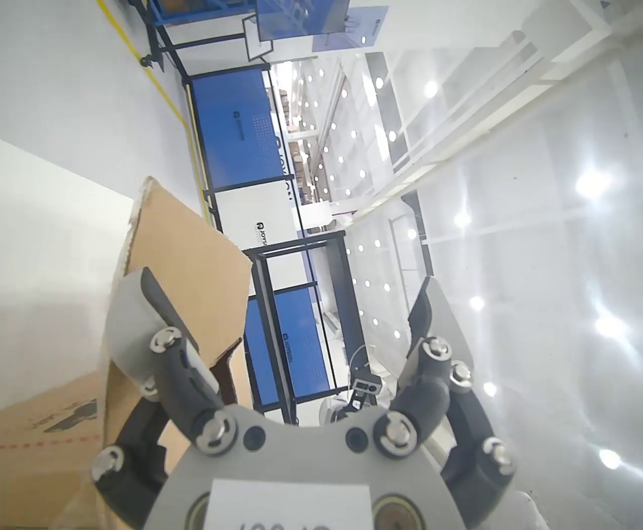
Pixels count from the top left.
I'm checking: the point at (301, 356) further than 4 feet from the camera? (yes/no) Yes.
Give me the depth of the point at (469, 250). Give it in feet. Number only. 13.5
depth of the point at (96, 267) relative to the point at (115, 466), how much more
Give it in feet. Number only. 0.8
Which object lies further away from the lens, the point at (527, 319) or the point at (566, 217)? point at (527, 319)
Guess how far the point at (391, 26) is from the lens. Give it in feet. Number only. 9.2
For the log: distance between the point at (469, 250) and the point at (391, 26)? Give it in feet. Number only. 11.5
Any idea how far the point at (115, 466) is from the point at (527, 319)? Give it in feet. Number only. 15.5
